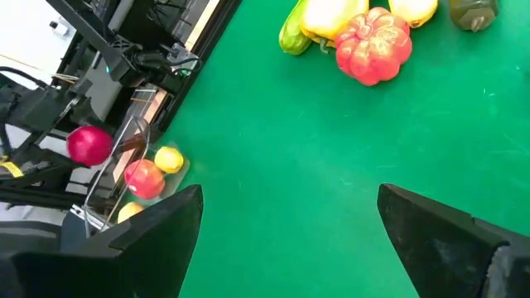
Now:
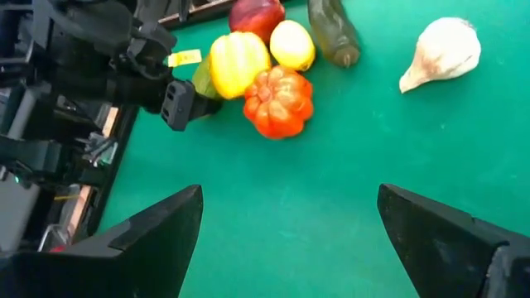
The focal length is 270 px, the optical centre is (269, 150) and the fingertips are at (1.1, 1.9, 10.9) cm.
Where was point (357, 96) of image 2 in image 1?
[470, 67]
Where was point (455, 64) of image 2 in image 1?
out of view
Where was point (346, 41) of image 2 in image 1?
[485, 1]
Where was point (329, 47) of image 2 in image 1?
[459, 4]
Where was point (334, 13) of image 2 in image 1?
out of view
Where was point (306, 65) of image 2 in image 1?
[419, 23]
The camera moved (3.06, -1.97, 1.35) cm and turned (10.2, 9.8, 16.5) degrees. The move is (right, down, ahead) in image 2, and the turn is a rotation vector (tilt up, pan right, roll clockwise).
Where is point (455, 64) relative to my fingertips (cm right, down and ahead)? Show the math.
Match in image 1: out of view, so can't triangulate
Estimated depth ≈ 21.0 cm
Right of the camera ≈ 14.7 cm
Down from the camera ≈ -6.7 cm
Offset = (right, down, depth) - fingertips = (14.7, -6.7, 21.0) - (1.1, 1.9, 10.9) = (13.6, -8.6, 10.1) cm
Is that point where the fingertips would close? no
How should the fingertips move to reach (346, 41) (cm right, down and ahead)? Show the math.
Match in image 1: (485, 1)
Lens distortion: small
Without the rotation = (485, 1) rotated by (-10.2, -9.8, -16.5) degrees = (370, 30)
Parallax in x = 370 - 346 = 24 px
Pixels from centre = 370 - 269 = 101 px
Depth = (focal length × move right - pixels from centre × move ahead) / parallax = (270 × 3.06 - 101 × 1.35) / 24 = (826.2 - 136.35) / 24 = 689.85 / 24 = 28.7 cm
Right of the camera = (x - centre x) × depth / focal length = (346 - 269) × 28.7 / 270 = 8.2 cm
Down from the camera = (y - centre y) × depth / focal length = (41 - 150) × 28.7 / 270 = -11.6 cm
Offset = (right, down, depth) - fingertips = (8.2, -11.6, 28.7) - (1.1, 1.9, 10.9) = (7.1, -13.5, 17.8) cm
Is that point where the fingertips would close? no
